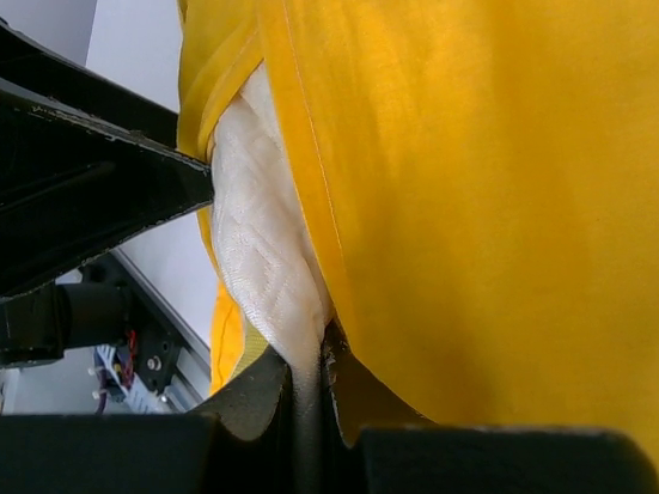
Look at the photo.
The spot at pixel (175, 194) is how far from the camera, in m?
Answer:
Around 0.151 m.
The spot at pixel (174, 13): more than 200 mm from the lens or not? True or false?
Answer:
True
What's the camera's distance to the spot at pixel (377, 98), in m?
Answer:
0.160 m or so.
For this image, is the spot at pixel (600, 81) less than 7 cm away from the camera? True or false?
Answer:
False
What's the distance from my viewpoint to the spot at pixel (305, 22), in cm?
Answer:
Roughly 15.2 cm from the viewpoint.
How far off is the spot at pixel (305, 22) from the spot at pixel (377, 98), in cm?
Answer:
About 3.4 cm, straight-line.
